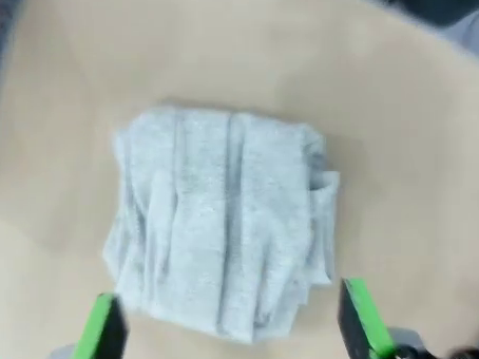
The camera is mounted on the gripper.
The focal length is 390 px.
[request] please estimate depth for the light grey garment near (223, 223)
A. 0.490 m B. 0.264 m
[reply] B.
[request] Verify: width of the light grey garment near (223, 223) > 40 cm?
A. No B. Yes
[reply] A.
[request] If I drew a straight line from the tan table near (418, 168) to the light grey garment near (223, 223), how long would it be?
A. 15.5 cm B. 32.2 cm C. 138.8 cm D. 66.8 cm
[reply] A.
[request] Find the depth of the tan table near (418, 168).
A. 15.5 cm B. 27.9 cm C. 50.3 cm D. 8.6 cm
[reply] B.
